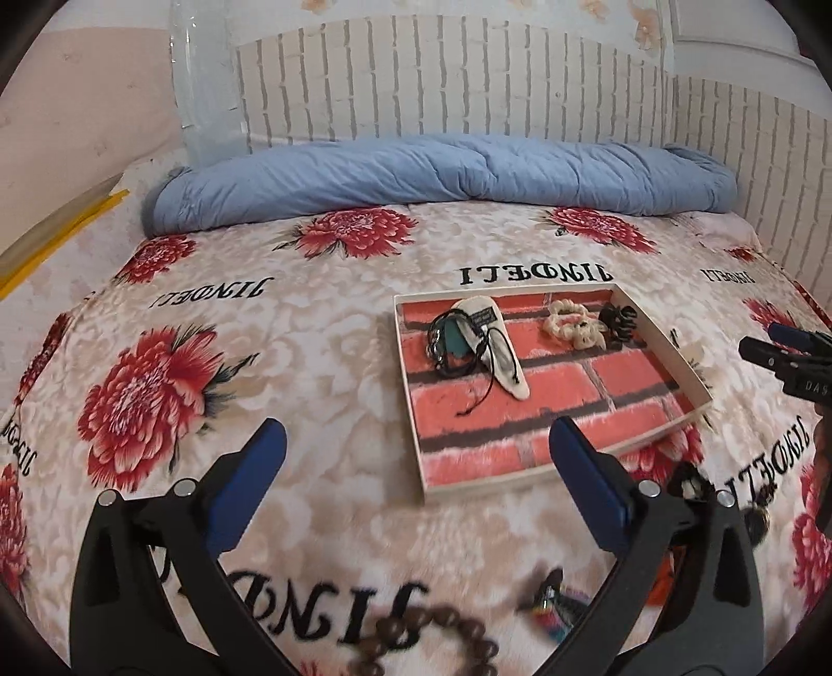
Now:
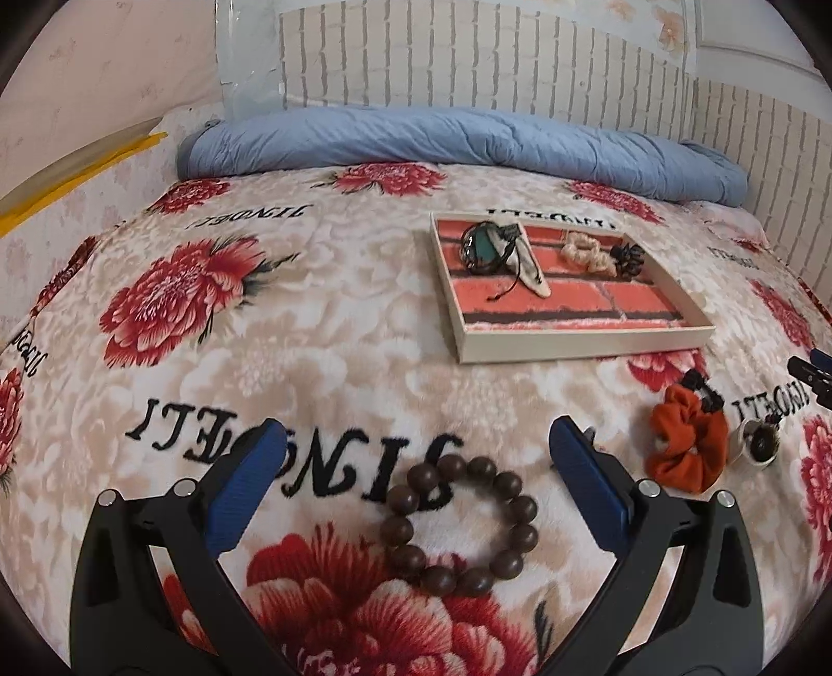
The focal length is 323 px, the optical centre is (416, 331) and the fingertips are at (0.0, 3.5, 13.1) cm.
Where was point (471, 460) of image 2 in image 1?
[436, 611]
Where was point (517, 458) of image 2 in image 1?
[482, 601]
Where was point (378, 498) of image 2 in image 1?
[352, 641]
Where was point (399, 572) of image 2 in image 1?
out of view
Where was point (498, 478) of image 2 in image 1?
[462, 624]
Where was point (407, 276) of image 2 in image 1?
[370, 387]
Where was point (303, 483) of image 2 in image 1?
[285, 626]
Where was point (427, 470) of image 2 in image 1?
[393, 623]
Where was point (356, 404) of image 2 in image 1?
[324, 554]
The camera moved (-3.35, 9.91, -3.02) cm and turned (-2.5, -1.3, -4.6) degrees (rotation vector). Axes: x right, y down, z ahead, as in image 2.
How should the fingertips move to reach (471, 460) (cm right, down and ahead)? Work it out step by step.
In image 1: (436, 611)
Lens distortion: too large to triangulate
Estimated depth ≈ 19.1 cm
Right of the camera ≈ 3.6 cm
Down from the camera ≈ 8.3 cm
Offset = (right, down, depth) − fingertips = (3.6, 8.3, 19.1) − (0.0, 3.5, 13.1) = (3.6, 4.8, 6.0) cm
Between the fingers? no
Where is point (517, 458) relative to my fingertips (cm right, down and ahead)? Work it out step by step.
In image 1: (482, 601)
Lens distortion: too large to triangulate
Estimated depth ≈ 20.1 cm
Right of the camera ≈ 6.9 cm
Down from the camera ≈ 8.7 cm
Offset = (right, down, depth) − fingertips = (6.9, 8.7, 20.1) − (0.0, 3.5, 13.1) = (6.9, 5.2, 7.0) cm
Between the fingers? no
